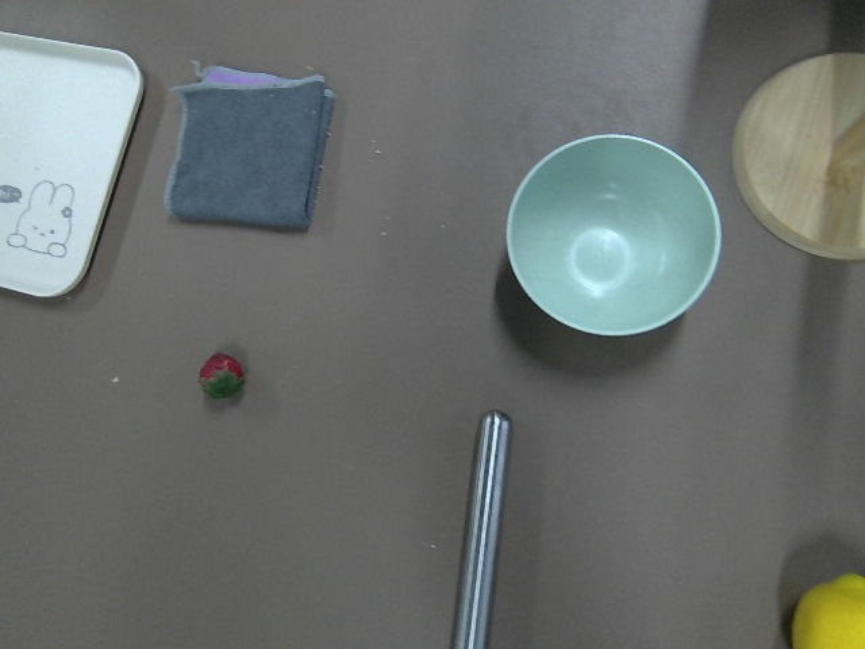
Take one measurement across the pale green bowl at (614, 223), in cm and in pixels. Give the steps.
Actual size: about 13.4 cm
Edges: (507, 235), (721, 235)
Apparent size = 721 - 507 = 214 px
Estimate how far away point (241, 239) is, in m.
0.505
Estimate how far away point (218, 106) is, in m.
0.516
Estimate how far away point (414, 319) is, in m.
0.472
